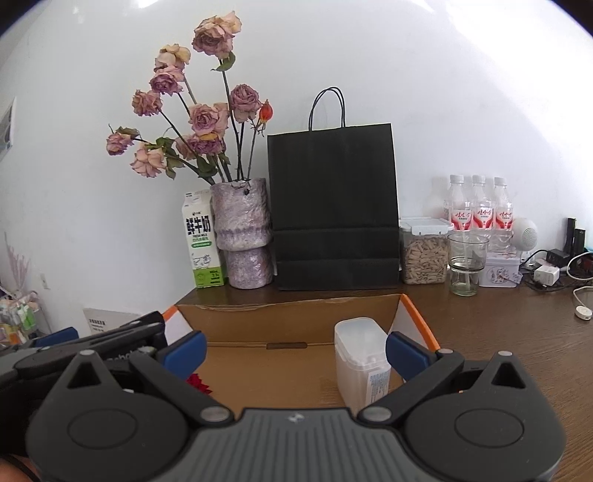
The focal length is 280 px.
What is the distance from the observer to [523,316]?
1.156 ft

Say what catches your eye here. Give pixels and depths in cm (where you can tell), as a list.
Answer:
- white translucent plastic container [361, 360]: 22.7 cm
- glass [467, 263]

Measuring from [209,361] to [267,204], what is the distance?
37.0 cm

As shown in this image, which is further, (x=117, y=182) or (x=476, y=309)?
(x=117, y=182)

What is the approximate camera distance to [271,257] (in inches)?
25.38

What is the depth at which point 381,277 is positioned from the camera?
54.5 cm

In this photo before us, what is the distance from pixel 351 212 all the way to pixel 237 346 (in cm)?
32.4

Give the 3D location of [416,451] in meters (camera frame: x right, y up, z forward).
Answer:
(0.023, -0.036, 0.042)

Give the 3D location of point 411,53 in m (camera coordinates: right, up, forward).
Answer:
(0.275, 0.515, 0.468)

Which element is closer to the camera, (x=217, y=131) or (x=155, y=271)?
(x=217, y=131)

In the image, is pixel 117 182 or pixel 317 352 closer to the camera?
pixel 317 352

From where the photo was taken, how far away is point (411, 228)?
499mm

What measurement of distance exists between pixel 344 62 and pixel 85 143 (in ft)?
3.015

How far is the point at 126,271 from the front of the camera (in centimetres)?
84.2

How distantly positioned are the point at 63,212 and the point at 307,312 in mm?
1156

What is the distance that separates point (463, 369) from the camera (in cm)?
7.6

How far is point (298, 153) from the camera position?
0.518 m

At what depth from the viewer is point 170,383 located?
6.6 centimetres
